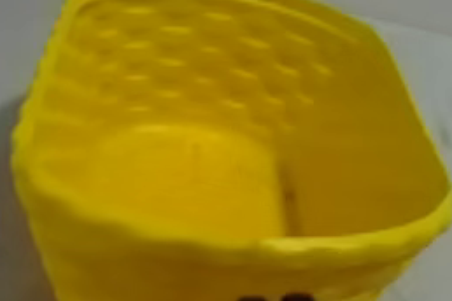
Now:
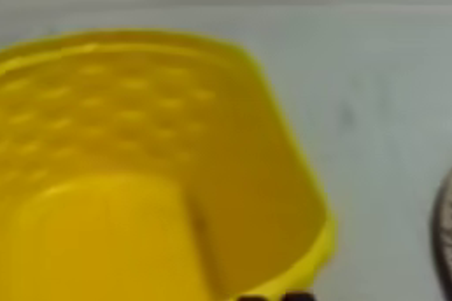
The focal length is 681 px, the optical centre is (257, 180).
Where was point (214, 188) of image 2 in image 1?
[313, 163]
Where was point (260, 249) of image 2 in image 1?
[354, 226]
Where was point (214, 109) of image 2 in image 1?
[331, 85]
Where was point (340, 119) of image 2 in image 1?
[438, 139]
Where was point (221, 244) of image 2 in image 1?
[309, 218]
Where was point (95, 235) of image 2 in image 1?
[181, 181]
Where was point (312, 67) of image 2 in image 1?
[418, 87]
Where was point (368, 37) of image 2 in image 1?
out of view
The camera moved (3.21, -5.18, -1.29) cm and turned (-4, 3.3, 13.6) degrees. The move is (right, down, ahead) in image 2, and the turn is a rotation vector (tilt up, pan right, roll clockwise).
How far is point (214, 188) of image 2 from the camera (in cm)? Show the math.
Same point in image 1: (313, 163)
Lens distortion: small
Without the rotation = (313, 163) rotated by (4, -3.3, -13.6) degrees = (263, 108)
Shift in y = 108 - 188 = -80 px
Pixels from centre = 108 - 180 = -72 px
Depth = (focal length * move down - pixels from centre * move ahead) / shift = (681 * (-5.18) - (-72) * (-1.29)) / (-80) = (-3527.58 - 92.88) / (-80) = -3620.46 / (-80) = 45.3 cm
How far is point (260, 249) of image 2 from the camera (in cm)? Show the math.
Same point in image 1: (354, 226)
Lens distortion: small
Without the rotation = (354, 226) rotated by (4, -3.3, -13.6) degrees = (317, 159)
Shift in y = 159 - 249 = -90 px
Pixels from centre = 159 - 180 = -21 px
Depth = (focal length * move down - pixels from centre * move ahead) / shift = (681 * (-5.18) - (-21) * (-1.29)) / (-90) = (-3527.58 - 27.09) / (-90) = -3554.67 / (-90) = 39.5 cm
